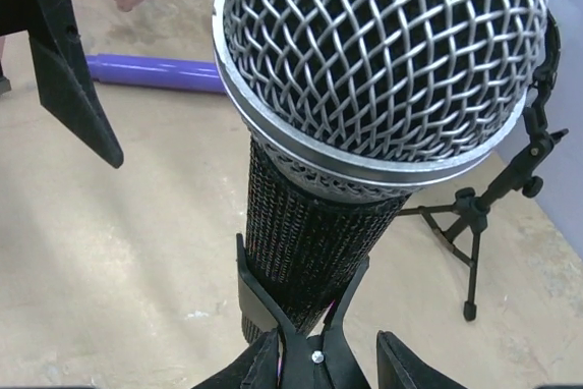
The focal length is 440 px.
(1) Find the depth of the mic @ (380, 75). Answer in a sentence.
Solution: Its depth is about 7.4 cm.
